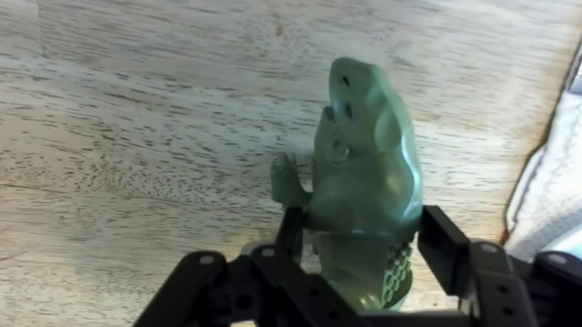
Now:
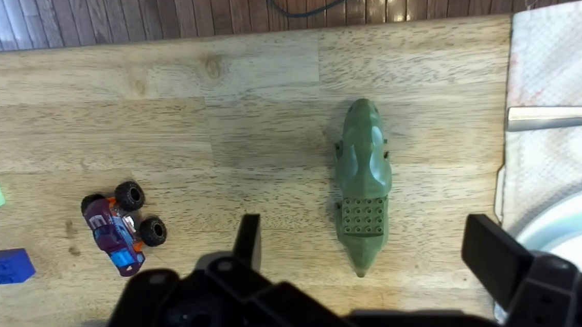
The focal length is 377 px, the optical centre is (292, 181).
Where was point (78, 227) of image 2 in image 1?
out of view
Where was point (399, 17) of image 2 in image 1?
out of view
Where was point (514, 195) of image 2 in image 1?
[541, 194]
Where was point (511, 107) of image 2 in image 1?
out of view
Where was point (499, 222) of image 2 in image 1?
[507, 230]
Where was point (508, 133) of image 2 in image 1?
[567, 97]
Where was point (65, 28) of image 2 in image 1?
out of view
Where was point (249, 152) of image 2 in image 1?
[123, 40]
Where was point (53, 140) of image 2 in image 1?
out of view
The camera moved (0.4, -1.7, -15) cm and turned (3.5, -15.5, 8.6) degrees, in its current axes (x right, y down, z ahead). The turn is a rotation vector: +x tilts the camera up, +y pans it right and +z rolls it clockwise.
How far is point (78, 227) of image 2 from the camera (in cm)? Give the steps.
In image 1: out of view, so can't triangulate
Depth by eye ≈ 39.0 cm
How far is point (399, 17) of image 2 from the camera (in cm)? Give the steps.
In image 1: out of view, so can't triangulate
Depth by eye ≈ 111.1 cm
